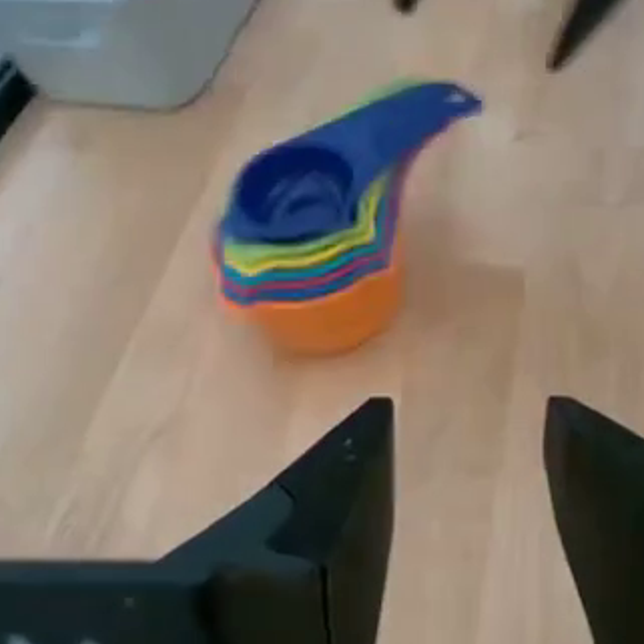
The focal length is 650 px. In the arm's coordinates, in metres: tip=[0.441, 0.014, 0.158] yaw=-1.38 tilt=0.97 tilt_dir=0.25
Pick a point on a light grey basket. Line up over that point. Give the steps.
Light grey basket: pixel (113, 25)
Going straight down, the gripper lands at: (472, 627)
Error right in the image ≈ -0.186 m
Error up in the image ≈ 0.302 m
Image right, in the arm's axes = (cos(yaw), sin(yaw)) = (cos(-1.38), sin(-1.38)) = (0.190, -0.982)
Image up, in the arm's axes = (-sin(yaw), cos(yaw)) = (0.982, 0.190)
Move = error right · image right + error up · image up = -0.186 · (0.190, -0.982) + 0.302 · (0.982, 0.190) = (0.261, 0.240) m
New position = tip + move = (0.441, 0.014) + (0.261, 0.240) = (0.702, 0.254) m
Length of the move = √(0.261² + 0.240²) = 0.355 m
Lined up already (within 0.02 m)? 0.355 ≥ 0.02, so no
